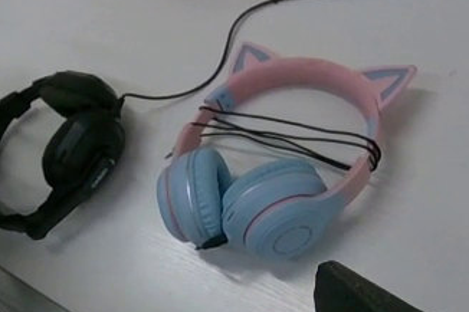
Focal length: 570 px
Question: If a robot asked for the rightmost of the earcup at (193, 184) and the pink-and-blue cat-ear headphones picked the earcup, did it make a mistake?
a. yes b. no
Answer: a

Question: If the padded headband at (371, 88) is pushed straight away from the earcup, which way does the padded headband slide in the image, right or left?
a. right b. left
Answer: a

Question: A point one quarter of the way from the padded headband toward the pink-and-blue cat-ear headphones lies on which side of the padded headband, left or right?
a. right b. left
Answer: b

